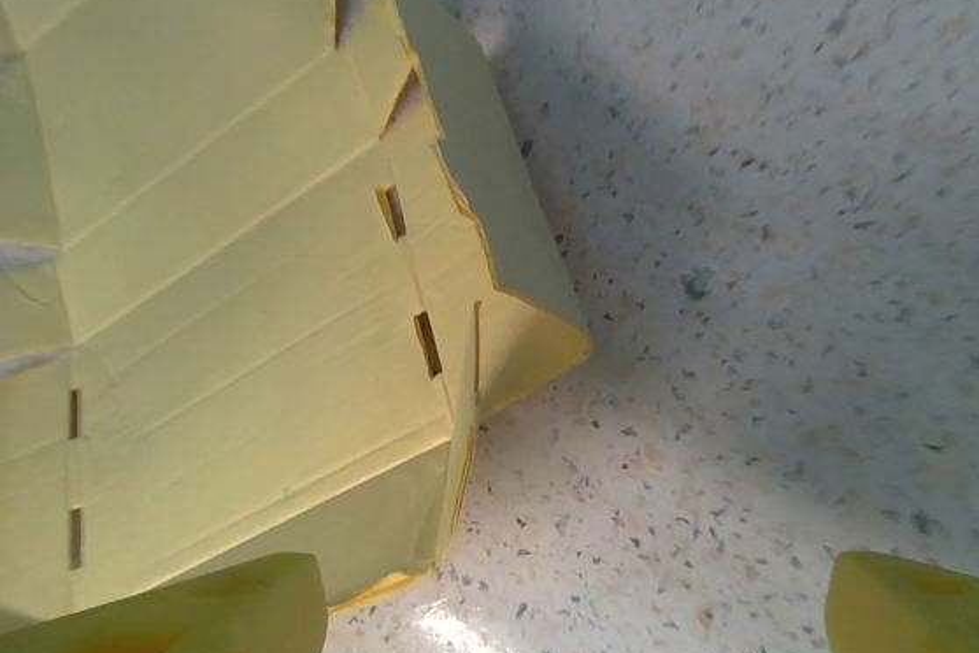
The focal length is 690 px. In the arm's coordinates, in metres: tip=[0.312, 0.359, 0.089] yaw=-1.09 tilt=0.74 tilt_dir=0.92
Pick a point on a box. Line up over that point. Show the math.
Box: pixel (230, 255)
Where the gripper would land: (688, 536)
Error right in the image ~ -0.151 m
Error up in the image ~ 0.088 m
Image right, in the arm's axes = (cos(yaw), sin(yaw)) = (cos(-1.09), sin(-1.09)) = (0.462, -0.887)
Image up, in the arm's axes = (-sin(yaw), cos(yaw)) = (0.887, 0.462)
Move = error right * image right + error up * image up = -0.151 * (0.462, -0.887) + 0.088 * (0.887, 0.462) = (0.008, 0.175) m
Target = tip + move = (0.312, 0.359) + (0.008, 0.175) = (0.320, 0.534) m
Distance to move = sqrt(0.008**2 + 0.175**2) = 0.175 m
Already lined up (within 0.02 m)? 0.175 >= 0.02, so no
